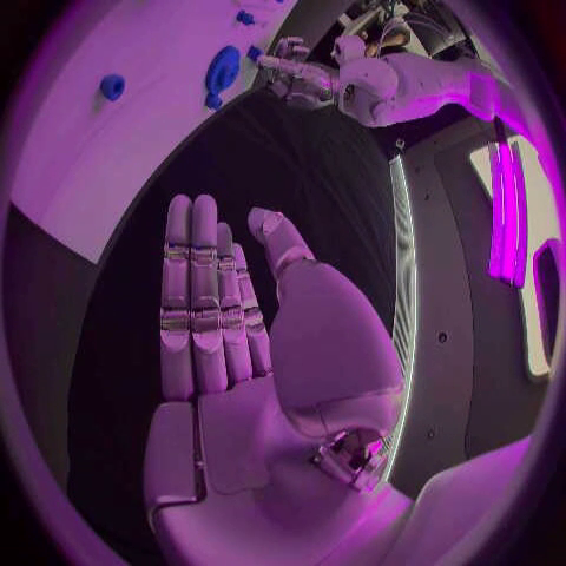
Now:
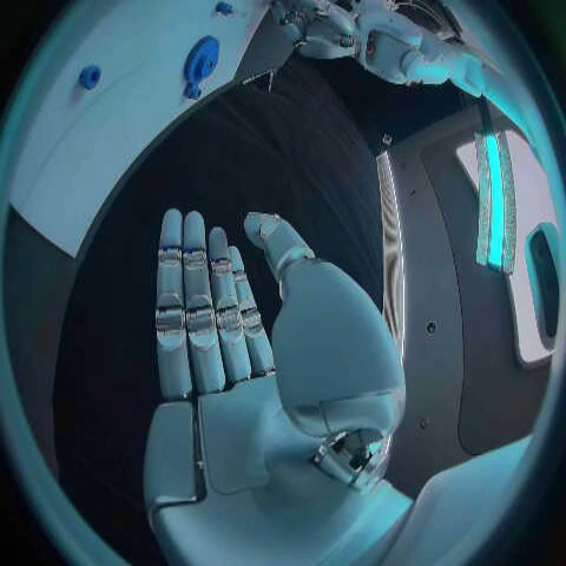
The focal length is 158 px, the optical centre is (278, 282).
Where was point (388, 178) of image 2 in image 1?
[401, 182]
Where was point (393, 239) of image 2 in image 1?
[405, 246]
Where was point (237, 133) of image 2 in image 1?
[252, 140]
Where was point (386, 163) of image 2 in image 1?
[399, 167]
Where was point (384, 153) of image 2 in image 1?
[397, 157]
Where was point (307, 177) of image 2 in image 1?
[321, 184]
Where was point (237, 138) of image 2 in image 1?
[252, 144]
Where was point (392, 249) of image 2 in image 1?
[404, 257]
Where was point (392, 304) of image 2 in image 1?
[404, 313]
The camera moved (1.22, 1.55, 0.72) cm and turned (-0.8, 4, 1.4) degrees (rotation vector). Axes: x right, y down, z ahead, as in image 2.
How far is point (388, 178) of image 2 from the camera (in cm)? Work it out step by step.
In image 1: (401, 182)
Lens distortion: too large to triangulate
Estimated depth ≈ 182.1 cm
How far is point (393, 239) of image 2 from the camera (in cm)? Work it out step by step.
In image 1: (405, 246)
Lens distortion: too large to triangulate
Estimated depth ≈ 152.2 cm
